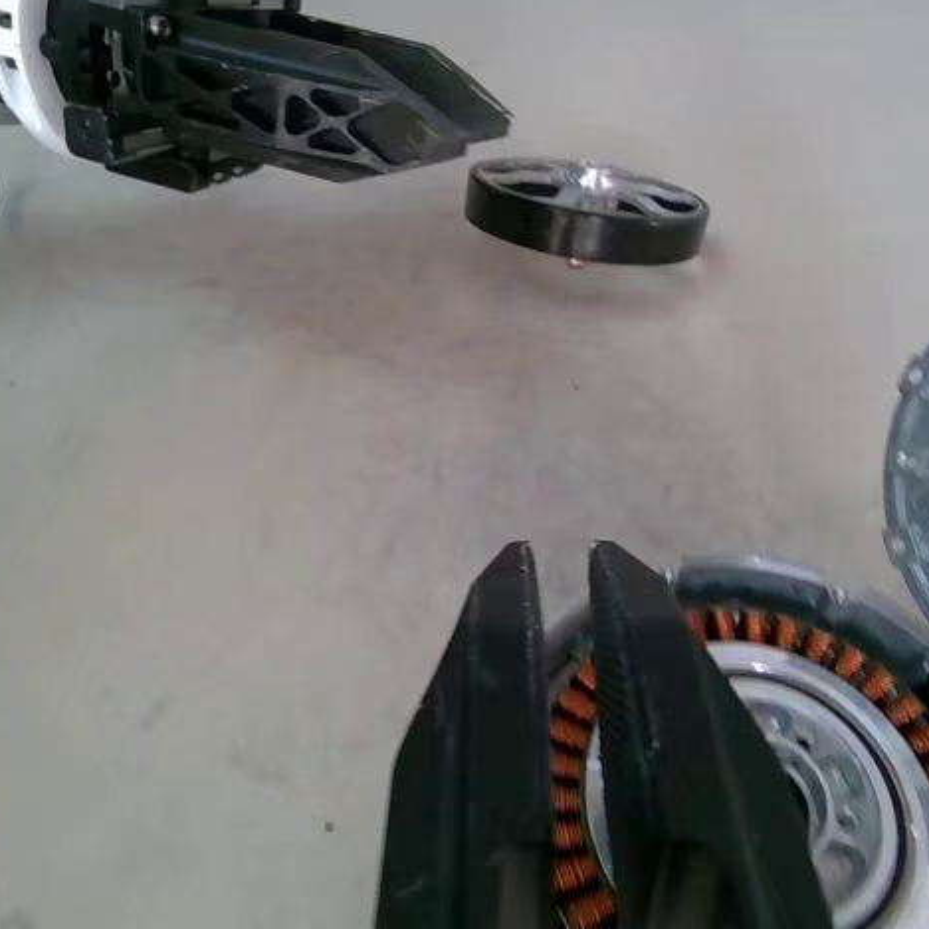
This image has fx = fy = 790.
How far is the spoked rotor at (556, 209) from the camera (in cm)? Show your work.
True span ≈ 7.5 cm
Endpoints: (467, 198), (704, 228)
Apparent span = √((704 − 467)² + (228 − 198)²) = 239 px
Depth = focal length × true span / apparent span = 790 × 7.5 / 239 = 24.8 cm
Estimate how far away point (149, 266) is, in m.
0.276
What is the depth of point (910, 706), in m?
0.130
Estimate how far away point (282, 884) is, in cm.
13.6
